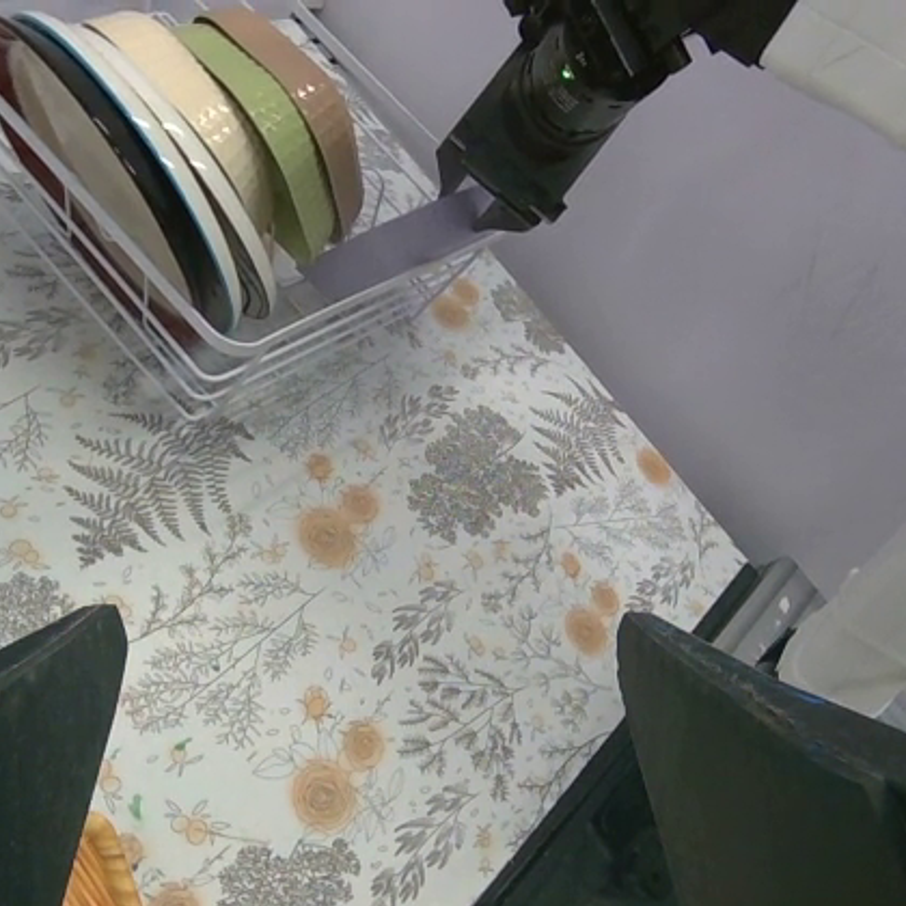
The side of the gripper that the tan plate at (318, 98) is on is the left.
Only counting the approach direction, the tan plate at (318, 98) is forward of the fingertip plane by 41.6 centimeters.
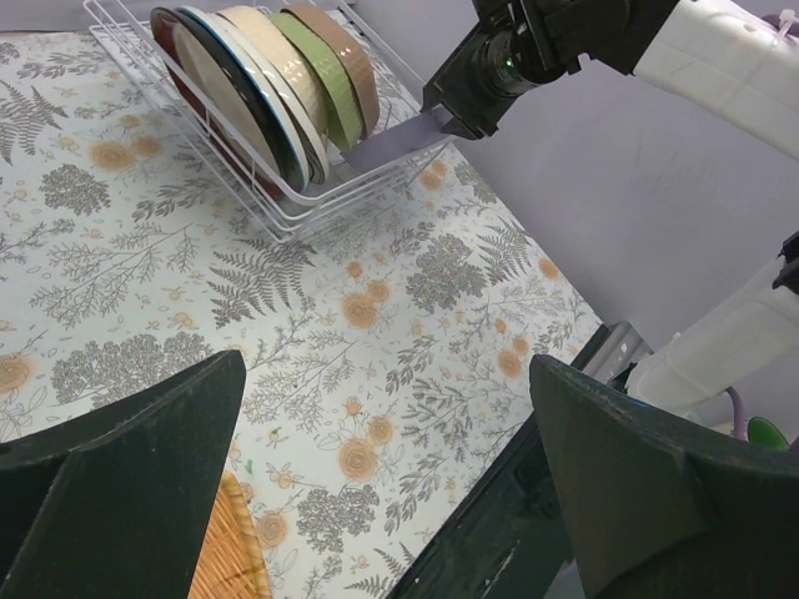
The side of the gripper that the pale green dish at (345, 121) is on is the left.
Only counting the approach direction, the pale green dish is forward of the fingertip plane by 38.8 centimeters.
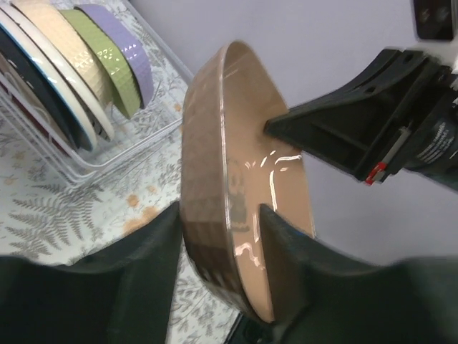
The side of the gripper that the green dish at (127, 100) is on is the left.
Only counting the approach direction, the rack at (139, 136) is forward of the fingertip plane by 32.3 centimeters.
